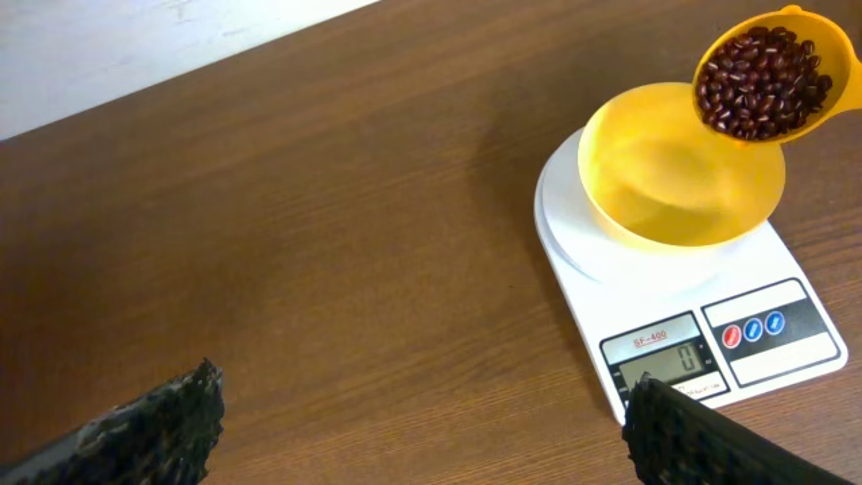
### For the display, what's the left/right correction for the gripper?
164 millimetres right

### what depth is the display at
292 millimetres

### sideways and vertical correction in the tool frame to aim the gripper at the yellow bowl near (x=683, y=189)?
180 millimetres right, then 29 millimetres down

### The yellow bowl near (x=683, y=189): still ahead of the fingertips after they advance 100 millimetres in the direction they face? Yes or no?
Yes

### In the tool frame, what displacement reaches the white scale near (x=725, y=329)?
199 millimetres right, then 109 millimetres down, then 167 millimetres forward

